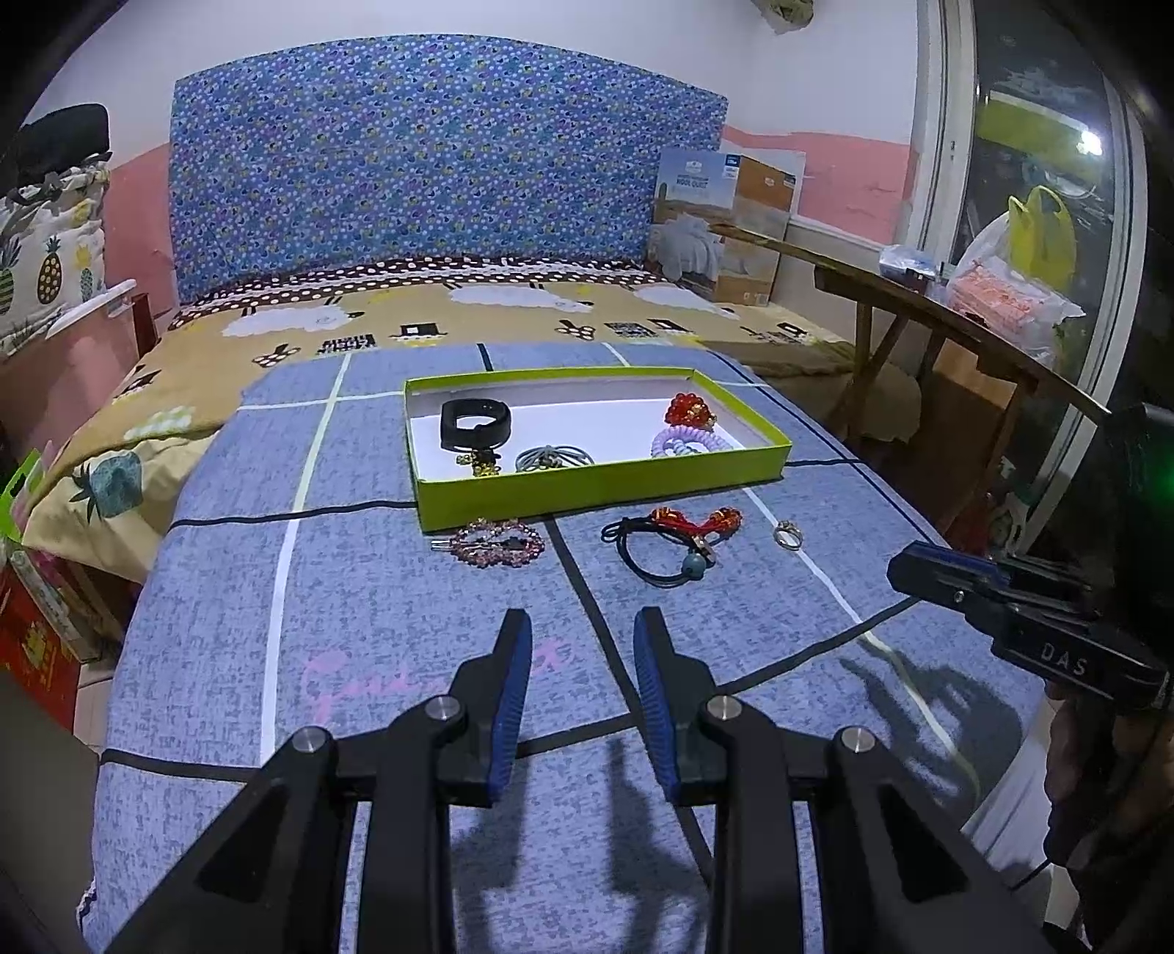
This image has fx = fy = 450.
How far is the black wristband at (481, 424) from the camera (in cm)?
32.5
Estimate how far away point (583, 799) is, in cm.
14.0
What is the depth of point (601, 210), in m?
1.351
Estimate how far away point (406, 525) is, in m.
0.247
